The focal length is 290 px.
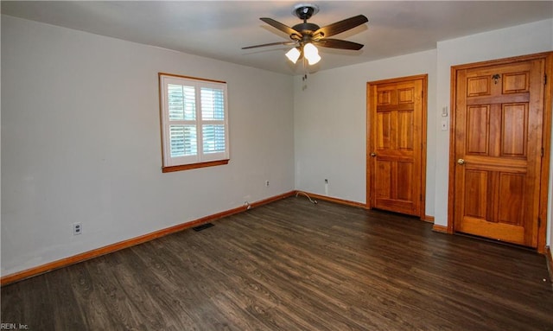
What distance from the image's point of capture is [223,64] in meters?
4.53

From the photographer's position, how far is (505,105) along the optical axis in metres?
3.31

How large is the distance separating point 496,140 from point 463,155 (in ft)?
1.22

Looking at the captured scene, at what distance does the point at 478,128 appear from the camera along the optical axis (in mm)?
3516

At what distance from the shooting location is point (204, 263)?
3135mm

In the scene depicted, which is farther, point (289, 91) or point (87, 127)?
point (289, 91)

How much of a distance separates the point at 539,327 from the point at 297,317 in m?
1.70

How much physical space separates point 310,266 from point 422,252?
1308 mm

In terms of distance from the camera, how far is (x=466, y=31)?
10.9 ft

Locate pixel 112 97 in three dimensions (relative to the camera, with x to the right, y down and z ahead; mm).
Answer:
(-1903, -793, 3375)

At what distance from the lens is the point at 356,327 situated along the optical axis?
210 cm

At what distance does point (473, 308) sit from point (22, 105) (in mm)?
4354

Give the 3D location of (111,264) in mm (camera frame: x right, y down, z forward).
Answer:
(-1774, 1061, 3129)

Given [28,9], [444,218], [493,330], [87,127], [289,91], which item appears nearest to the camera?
[493,330]

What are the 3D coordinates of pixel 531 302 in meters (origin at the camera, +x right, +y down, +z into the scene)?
(2.05, 1.10, 2.33)

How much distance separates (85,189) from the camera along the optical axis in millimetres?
3227

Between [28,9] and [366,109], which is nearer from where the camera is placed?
[28,9]

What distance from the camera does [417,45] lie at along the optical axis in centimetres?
383

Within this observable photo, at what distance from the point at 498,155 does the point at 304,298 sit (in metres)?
2.83

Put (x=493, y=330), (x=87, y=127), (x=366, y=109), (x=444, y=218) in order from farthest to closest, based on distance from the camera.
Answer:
(x=366, y=109) > (x=444, y=218) > (x=87, y=127) > (x=493, y=330)

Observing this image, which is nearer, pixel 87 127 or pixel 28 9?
pixel 28 9

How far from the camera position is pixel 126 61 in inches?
137

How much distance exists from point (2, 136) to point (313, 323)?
319 cm
